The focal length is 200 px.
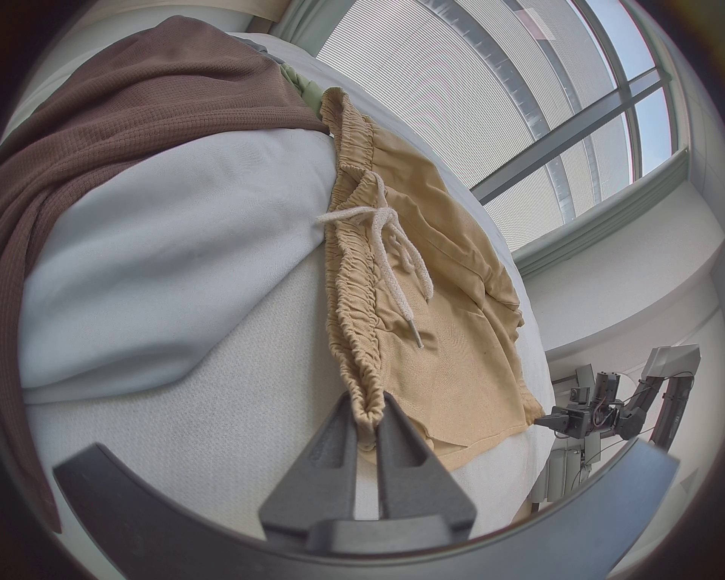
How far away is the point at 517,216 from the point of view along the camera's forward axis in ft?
4.115

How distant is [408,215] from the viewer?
17.0cm

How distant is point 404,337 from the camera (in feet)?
0.385

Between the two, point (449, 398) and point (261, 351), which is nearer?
point (261, 351)

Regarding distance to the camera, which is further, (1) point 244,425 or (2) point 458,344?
(2) point 458,344

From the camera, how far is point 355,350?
8.6 cm

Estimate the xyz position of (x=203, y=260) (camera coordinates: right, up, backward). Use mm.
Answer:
(-69, 13, -70)

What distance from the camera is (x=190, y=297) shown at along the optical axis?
0.063 m

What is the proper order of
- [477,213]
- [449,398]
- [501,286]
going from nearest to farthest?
[449,398] < [501,286] < [477,213]

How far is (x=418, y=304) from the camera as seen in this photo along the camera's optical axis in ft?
0.447

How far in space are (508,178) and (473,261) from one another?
142.1 cm

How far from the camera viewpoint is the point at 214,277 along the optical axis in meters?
0.074

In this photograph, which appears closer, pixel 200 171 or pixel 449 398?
pixel 200 171

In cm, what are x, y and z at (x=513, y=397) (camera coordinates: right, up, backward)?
(23.1, -16.2, -23.0)

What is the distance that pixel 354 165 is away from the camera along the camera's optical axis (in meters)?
0.143

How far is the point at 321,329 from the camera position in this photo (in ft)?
0.378

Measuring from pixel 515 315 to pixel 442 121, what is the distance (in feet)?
3.987

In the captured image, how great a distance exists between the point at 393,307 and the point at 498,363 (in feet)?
0.704

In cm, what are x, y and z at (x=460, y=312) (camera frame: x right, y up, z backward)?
(11.4, -2.5, -21.4)

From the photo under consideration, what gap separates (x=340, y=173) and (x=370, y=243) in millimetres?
68

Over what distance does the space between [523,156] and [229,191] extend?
1.686 m

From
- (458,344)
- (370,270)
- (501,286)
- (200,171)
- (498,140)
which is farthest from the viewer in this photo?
(498,140)

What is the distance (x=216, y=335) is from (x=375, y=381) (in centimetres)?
7.2
